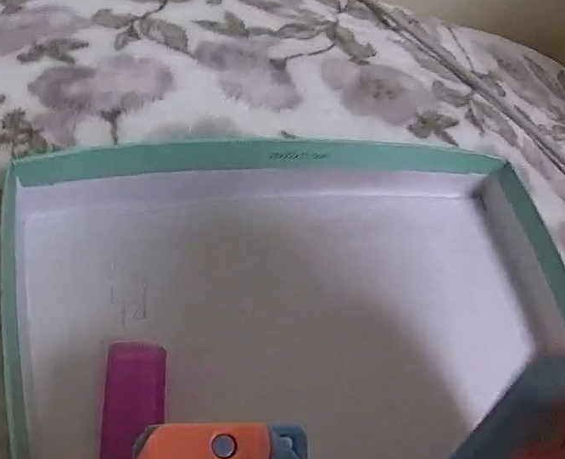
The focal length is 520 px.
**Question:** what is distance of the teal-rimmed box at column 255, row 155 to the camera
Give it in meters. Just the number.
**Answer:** 0.21

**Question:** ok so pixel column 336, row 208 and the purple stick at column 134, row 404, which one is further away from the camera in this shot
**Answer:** pixel column 336, row 208

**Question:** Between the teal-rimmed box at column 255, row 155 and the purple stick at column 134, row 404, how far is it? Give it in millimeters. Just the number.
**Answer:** 107

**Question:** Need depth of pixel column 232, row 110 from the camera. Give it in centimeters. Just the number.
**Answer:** 25

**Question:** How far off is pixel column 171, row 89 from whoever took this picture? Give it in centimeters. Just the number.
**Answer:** 25

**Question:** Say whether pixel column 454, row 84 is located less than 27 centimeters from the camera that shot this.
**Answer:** no

